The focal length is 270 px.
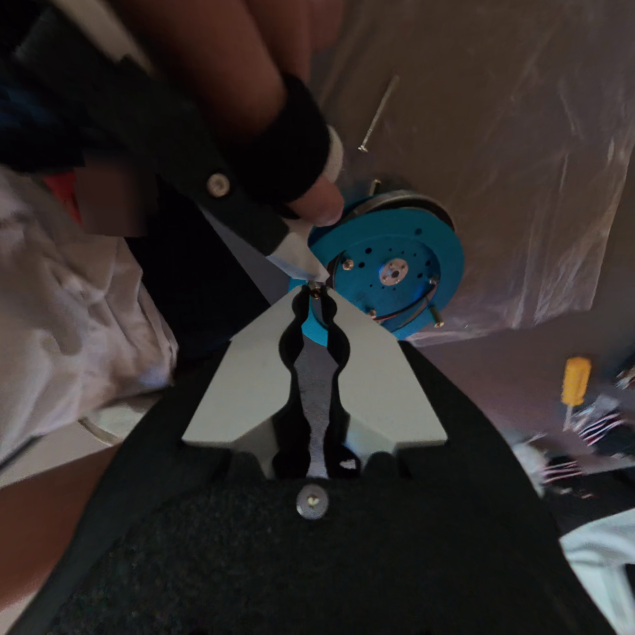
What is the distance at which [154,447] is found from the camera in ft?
0.20

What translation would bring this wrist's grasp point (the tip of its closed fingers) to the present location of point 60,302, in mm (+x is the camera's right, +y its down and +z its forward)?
(-209, 3, 65)

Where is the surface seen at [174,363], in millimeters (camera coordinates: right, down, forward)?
(-206, 67, 385)

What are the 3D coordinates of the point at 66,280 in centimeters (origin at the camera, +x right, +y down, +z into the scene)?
(-20.9, -3.1, 22.2)

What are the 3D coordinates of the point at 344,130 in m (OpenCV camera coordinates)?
(0.016, -0.114, 0.162)

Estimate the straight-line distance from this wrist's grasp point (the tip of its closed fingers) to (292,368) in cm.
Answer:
6.8

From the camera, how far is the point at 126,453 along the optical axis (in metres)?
0.06

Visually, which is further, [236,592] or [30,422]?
[30,422]

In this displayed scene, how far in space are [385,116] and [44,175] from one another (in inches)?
10.43

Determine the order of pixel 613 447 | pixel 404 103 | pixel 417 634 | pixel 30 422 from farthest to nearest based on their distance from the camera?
pixel 613 447 > pixel 30 422 > pixel 404 103 > pixel 417 634

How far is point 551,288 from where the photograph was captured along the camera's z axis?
22.7 cm

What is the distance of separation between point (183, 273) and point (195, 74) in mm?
345

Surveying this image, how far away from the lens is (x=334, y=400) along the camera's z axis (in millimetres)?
74

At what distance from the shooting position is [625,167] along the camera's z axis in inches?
6.79

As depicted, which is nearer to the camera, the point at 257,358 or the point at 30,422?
the point at 257,358

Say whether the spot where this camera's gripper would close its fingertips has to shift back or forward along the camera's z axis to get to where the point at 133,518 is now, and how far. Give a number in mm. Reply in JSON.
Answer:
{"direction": "back", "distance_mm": 102}

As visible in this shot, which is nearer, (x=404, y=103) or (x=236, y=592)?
(x=236, y=592)

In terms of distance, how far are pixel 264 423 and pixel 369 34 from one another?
0.19m

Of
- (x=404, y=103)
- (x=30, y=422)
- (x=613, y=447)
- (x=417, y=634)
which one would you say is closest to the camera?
(x=417, y=634)

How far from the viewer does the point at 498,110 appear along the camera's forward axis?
6.12 inches

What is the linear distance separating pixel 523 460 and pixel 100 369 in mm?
521

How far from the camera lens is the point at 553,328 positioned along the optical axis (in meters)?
0.25

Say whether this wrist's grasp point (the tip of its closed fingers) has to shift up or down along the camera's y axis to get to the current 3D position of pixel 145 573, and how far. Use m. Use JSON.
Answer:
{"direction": "down", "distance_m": 0.055}

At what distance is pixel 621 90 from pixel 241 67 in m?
0.22

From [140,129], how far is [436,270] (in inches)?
6.88

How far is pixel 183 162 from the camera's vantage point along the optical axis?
71 millimetres

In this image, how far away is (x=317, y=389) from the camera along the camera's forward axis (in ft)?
4.70
